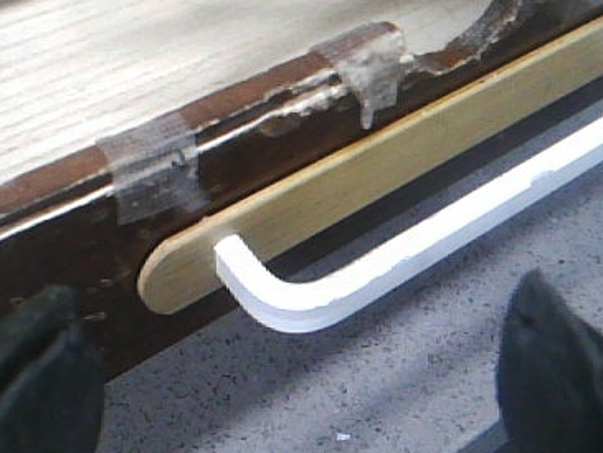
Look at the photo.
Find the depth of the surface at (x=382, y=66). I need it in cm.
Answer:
19.6 cm
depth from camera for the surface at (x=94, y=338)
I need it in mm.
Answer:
205 mm
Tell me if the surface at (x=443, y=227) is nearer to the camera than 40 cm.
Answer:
yes
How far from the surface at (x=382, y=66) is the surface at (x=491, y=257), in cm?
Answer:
20.9 cm
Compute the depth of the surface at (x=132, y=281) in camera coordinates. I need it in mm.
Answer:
199 mm
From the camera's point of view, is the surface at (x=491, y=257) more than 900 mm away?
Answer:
no
